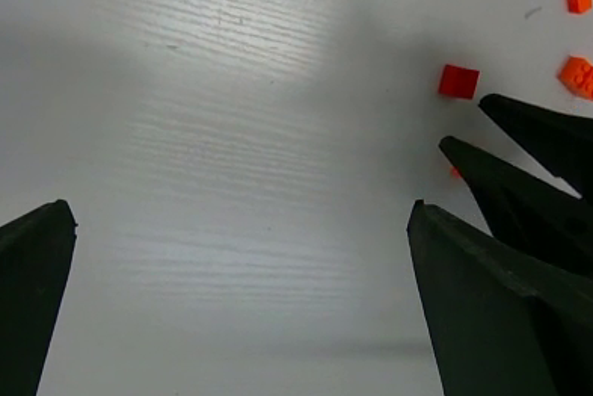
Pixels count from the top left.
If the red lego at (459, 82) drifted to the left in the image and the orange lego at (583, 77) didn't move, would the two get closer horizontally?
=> no
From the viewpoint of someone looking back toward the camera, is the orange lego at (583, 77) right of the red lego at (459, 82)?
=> no
